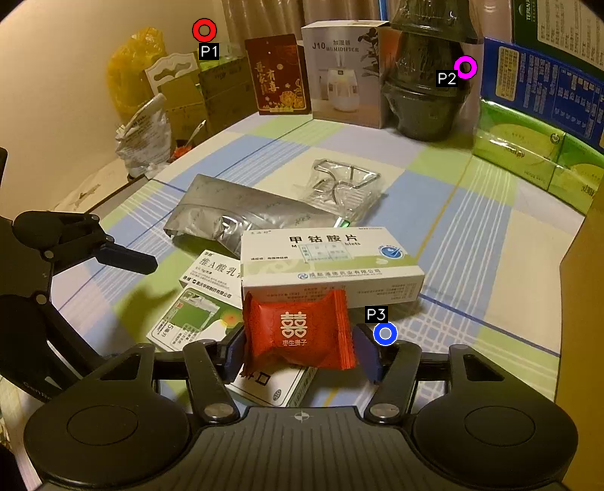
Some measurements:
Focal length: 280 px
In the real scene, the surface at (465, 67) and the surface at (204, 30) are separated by one hundred seventy-nine centimetres, point to point.
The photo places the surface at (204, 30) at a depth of one hundred twenty-nine centimetres.
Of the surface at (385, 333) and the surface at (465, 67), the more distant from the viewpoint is the surface at (465, 67).
